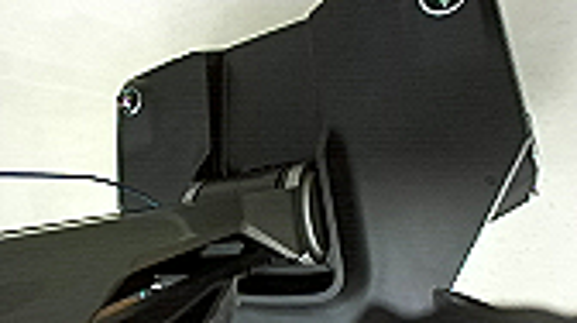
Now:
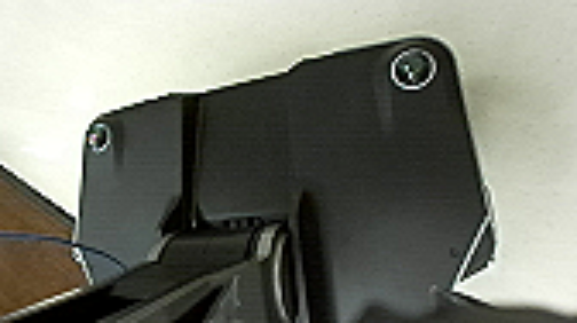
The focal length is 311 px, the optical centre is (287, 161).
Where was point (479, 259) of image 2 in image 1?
[518, 187]
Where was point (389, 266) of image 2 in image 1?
[422, 199]
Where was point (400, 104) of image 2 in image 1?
[429, 33]
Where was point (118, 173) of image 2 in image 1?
[151, 133]
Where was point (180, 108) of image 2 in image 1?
[204, 65]
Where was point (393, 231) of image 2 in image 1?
[425, 164]
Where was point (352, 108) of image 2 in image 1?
[377, 42]
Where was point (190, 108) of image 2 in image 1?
[214, 65]
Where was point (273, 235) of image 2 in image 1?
[300, 172]
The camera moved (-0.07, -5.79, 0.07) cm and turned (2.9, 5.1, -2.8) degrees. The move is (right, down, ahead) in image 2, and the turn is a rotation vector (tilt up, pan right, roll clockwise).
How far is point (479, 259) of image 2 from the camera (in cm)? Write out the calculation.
Same point in image 1: (518, 187)
Lens distortion: small
Corrected for the turn = (518, 187) rotated by (-2.9, -5.1, 2.8) degrees = (477, 211)
Parallax in y = 211 - 259 = -48 px
Pixels from centre = 211 - 161 = 50 px
Depth = (focal length * move down - pixels from centre * move ahead) / parallax = (311 * (-5.79) - 50 * 0.07) / (-48) = (-1800.69 - 3.5) / (-48) = -1804.19 / (-48) = 37.6 cm
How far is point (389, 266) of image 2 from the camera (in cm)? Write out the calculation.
Same point in image 1: (422, 199)
Lens distortion: small
Corrected for the turn = (422, 199) rotated by (-2.9, -5.1, 2.8) degrees = (389, 219)
Parallax in y = 219 - 266 = -47 px
Pixels from centre = 219 - 161 = 58 px
Depth = (focal length * move down - pixels from centre * move ahead) / parallax = (311 * (-5.79) - 58 * 0.07) / (-47) = (-1800.69 - 4.06) / (-47) = -1804.75 / (-47) = 38.4 cm
